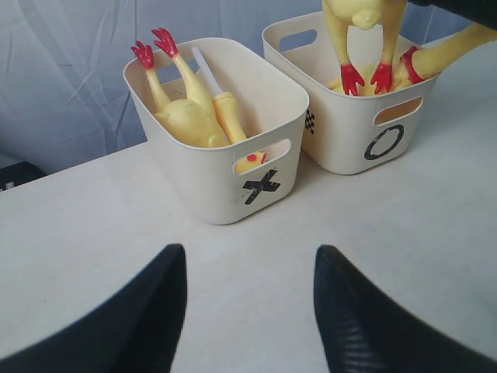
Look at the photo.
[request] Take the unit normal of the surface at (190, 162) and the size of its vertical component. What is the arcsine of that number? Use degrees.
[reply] 6 deg
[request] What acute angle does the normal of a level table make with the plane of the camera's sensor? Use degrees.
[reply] 46 deg
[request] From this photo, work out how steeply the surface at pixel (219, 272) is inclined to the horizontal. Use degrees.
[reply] 0 deg
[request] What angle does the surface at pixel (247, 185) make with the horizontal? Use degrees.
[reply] 85 deg
